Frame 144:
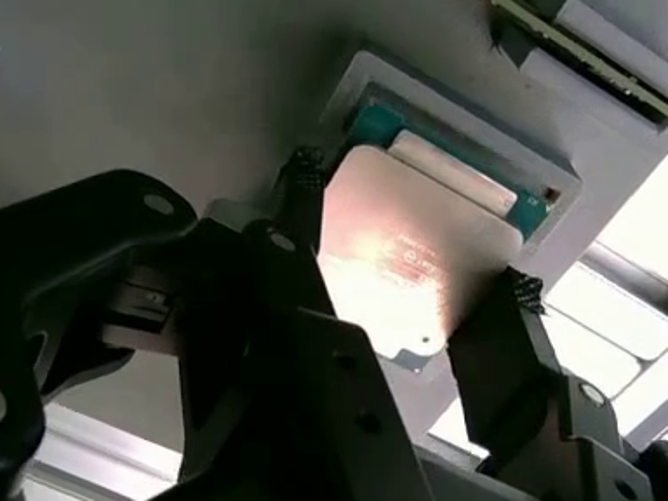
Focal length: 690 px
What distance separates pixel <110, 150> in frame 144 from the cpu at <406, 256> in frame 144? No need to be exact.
7 cm
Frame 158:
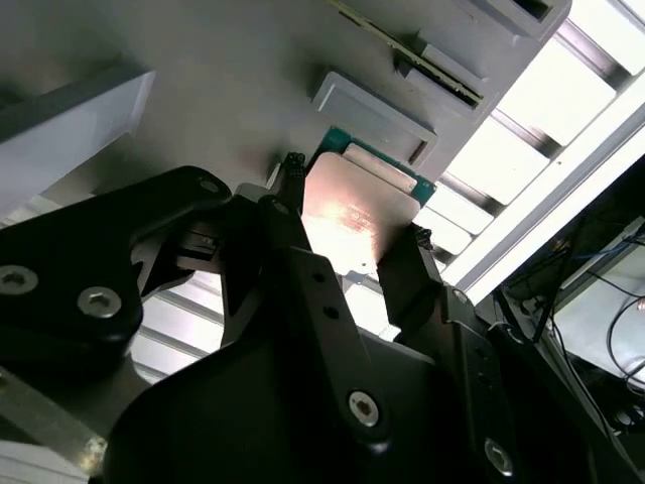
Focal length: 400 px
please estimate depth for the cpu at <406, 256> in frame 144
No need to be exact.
14 cm
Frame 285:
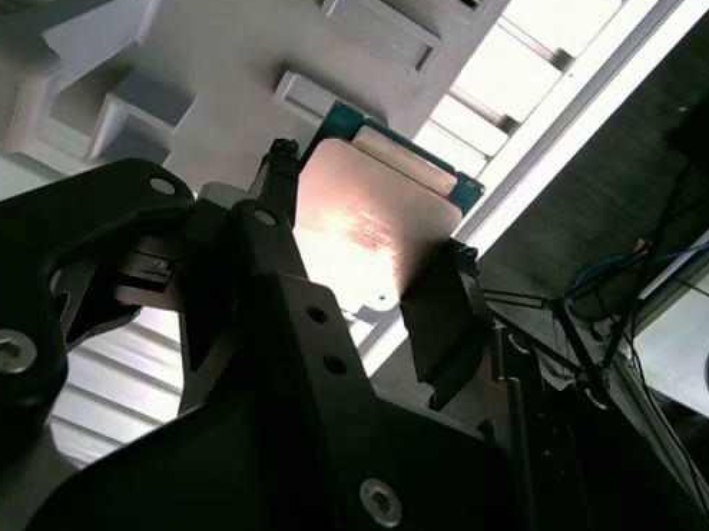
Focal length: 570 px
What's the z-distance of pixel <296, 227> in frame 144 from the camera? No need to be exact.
12 cm
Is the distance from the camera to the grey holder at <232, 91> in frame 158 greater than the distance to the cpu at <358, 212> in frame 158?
Yep
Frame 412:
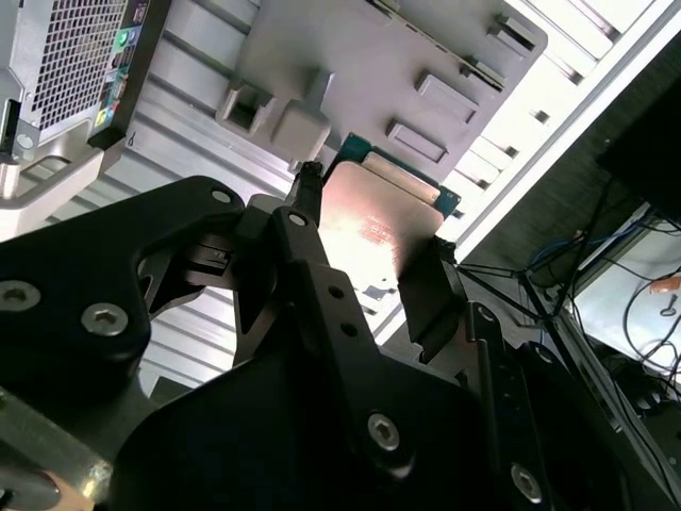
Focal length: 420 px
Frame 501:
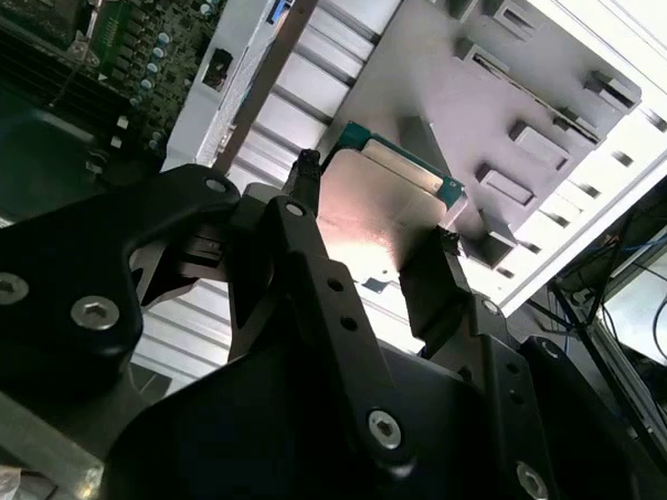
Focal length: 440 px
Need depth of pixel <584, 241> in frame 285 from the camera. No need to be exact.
134 cm
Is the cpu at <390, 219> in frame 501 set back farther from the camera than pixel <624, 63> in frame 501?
Nope
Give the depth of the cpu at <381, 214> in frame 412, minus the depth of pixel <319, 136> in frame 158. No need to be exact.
-5 cm
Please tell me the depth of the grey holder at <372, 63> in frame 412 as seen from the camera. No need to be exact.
36 cm
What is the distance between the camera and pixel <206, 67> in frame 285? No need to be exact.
28 cm
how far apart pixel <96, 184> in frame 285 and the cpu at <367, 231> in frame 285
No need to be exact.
7 cm
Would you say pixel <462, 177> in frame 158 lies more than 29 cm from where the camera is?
Nope
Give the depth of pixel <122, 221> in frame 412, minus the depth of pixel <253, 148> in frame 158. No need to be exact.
-11 cm
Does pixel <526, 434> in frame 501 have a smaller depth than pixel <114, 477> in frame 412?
Nope
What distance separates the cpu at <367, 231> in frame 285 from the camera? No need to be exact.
15 cm
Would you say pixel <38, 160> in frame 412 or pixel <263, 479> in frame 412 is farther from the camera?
Pixel <38, 160> in frame 412
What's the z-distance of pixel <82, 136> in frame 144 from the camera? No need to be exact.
16 cm
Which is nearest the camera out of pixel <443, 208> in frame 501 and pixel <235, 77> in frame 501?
Pixel <443, 208> in frame 501
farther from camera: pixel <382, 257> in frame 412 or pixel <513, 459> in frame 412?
Pixel <382, 257> in frame 412
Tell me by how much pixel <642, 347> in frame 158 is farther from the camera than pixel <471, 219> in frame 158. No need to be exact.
105 cm
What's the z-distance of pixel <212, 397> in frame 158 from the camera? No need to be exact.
6 cm
